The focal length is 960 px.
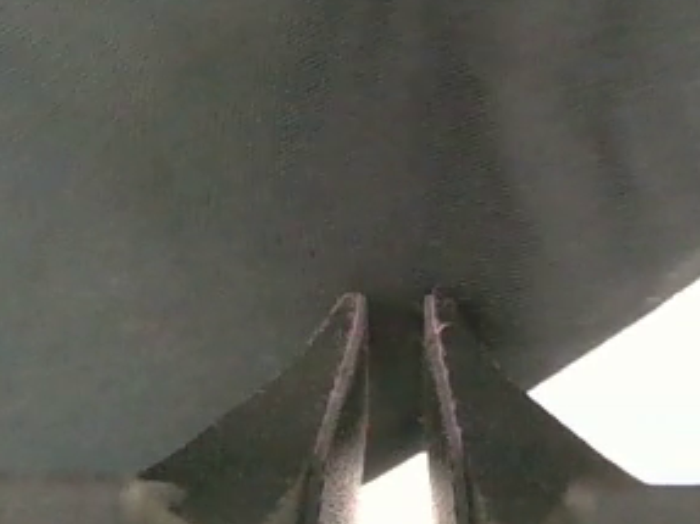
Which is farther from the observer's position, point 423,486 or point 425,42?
point 423,486

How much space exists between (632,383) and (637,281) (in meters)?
0.023

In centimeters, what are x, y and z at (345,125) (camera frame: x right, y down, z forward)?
(-0.1, -2.0, 13.8)

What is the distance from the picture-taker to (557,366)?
0.147 metres

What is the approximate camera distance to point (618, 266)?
140 millimetres

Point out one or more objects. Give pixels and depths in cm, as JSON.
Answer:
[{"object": "cloth", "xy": [235, 35], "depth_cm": 13.5}]

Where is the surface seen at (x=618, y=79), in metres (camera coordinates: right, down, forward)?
(0.038, -0.026, 0.131)

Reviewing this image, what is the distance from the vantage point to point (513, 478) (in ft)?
0.260

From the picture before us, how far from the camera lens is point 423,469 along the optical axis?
0.531 ft

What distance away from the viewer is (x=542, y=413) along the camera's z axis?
96 millimetres

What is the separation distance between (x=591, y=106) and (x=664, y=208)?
19 mm

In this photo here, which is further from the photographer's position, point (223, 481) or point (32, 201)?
point (32, 201)

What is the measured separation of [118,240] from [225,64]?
3.2 cm

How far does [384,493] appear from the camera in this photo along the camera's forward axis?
167mm

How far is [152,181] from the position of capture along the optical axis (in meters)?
0.144

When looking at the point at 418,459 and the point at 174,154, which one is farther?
the point at 418,459

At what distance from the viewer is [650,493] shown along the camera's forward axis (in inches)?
1.53
